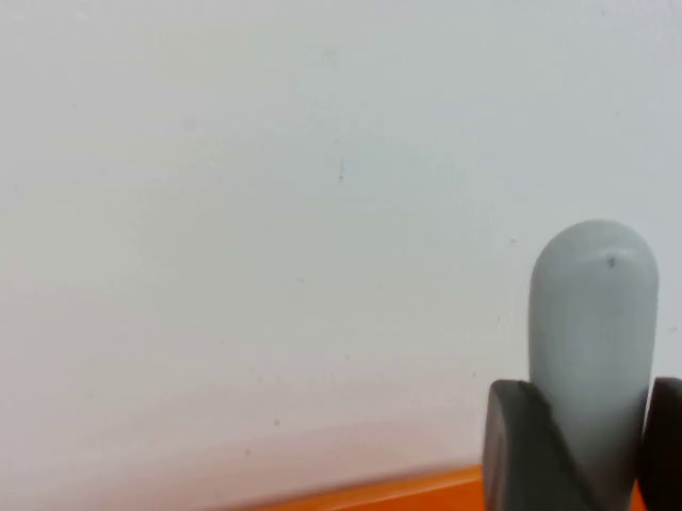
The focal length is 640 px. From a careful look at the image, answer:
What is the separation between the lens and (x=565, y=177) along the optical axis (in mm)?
243

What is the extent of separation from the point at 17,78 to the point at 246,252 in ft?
0.275

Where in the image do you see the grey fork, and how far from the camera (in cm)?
[591, 330], 11.5 cm

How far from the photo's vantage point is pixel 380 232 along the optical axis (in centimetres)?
22.8

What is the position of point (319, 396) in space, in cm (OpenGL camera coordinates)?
(-0.7, -5.0, -24.2)

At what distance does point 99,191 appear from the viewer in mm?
196

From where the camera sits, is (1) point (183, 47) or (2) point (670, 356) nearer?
(1) point (183, 47)

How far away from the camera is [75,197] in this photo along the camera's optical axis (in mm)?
194

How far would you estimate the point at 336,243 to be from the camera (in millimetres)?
225

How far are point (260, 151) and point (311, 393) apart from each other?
9.2cm

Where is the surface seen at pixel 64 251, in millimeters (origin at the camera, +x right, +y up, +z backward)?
(-83, 4, -198)

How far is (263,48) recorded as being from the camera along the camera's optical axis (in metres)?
0.197

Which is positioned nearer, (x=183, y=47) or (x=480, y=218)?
(x=183, y=47)

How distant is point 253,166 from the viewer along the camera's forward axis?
20.7 centimetres

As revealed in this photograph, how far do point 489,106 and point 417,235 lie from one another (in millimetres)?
51

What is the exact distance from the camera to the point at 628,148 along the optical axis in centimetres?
24.8

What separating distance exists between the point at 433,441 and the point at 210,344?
0.341 ft

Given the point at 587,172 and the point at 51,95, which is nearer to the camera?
the point at 51,95
